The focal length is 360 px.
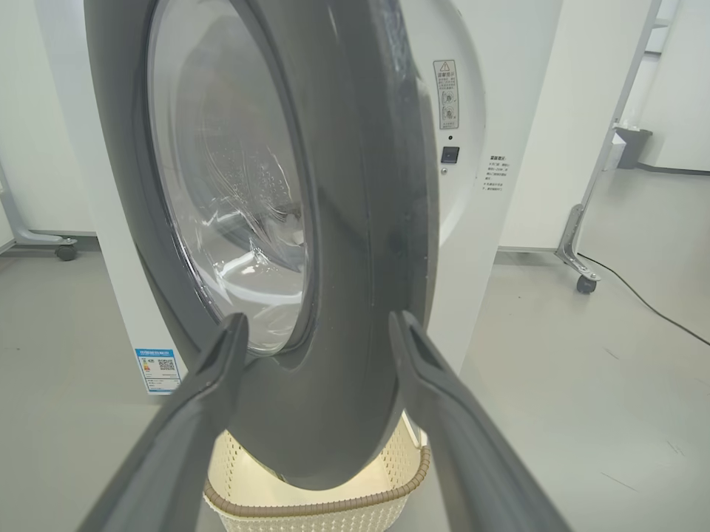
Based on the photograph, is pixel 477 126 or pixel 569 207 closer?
pixel 477 126

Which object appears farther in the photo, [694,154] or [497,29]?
[694,154]

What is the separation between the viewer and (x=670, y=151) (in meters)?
3.157

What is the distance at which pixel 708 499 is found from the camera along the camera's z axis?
592 millimetres

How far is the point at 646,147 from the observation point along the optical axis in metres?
3.245

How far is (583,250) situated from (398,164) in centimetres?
170.2

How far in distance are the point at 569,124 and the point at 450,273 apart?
0.830 metres

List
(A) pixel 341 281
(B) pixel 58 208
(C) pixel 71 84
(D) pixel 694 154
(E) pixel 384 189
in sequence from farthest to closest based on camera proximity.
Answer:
(D) pixel 694 154
(B) pixel 58 208
(C) pixel 71 84
(A) pixel 341 281
(E) pixel 384 189

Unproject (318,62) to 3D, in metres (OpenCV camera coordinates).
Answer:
(-0.011, -0.060, 0.110)

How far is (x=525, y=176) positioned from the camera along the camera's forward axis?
3.859ft

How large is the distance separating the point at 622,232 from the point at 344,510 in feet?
6.355

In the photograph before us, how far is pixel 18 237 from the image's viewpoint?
3.370 feet

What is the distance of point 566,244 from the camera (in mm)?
1313

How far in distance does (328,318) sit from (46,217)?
52.26 inches

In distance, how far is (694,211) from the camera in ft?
7.499

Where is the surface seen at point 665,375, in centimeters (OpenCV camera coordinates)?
(71.1, 25.3, 87.9)

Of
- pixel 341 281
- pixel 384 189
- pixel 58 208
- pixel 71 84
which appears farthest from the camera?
pixel 58 208

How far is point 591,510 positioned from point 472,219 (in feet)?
1.552

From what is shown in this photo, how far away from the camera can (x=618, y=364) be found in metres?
0.901

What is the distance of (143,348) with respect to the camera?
55.9cm

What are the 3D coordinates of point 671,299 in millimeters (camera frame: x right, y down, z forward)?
(1004, 109, 1236)

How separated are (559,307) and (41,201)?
62.98 inches

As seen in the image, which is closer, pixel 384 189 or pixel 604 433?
pixel 384 189
